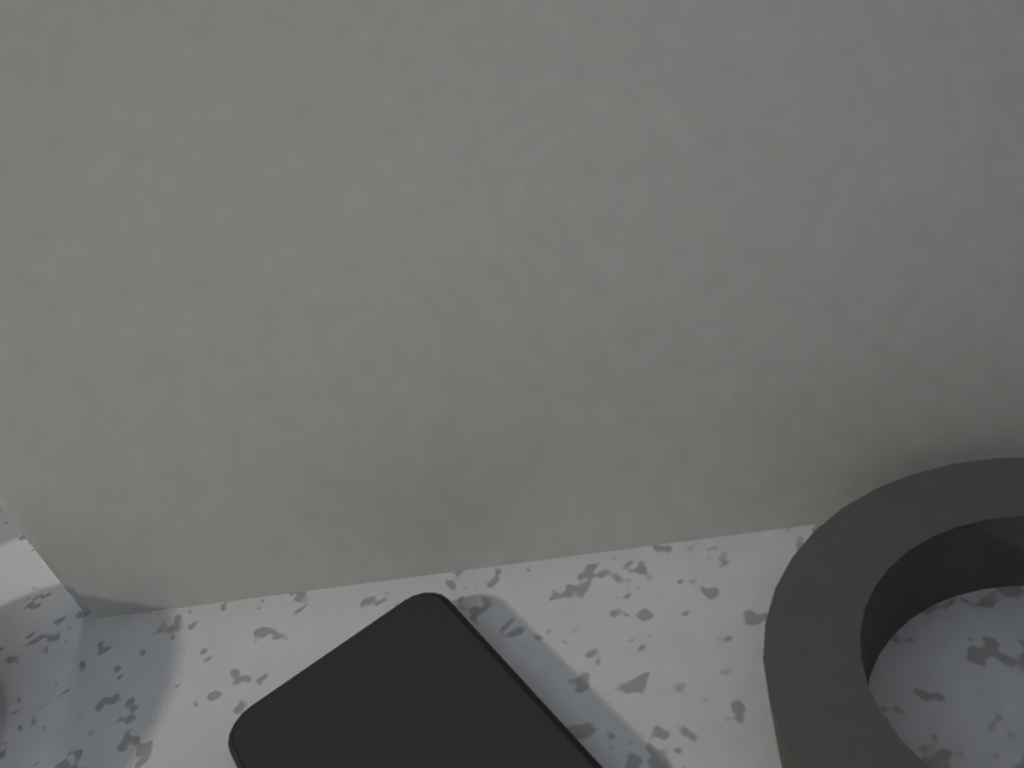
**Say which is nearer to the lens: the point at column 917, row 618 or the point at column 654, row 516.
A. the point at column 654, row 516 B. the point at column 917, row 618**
B

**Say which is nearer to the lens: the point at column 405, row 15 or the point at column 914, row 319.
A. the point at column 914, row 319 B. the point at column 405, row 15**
B

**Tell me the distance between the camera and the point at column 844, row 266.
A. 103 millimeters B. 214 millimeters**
B

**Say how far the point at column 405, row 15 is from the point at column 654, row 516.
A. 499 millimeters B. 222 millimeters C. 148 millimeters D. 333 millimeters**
C

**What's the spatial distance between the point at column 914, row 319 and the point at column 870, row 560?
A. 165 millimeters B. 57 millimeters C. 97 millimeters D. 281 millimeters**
B

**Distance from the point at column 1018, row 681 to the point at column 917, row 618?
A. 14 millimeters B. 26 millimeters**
B

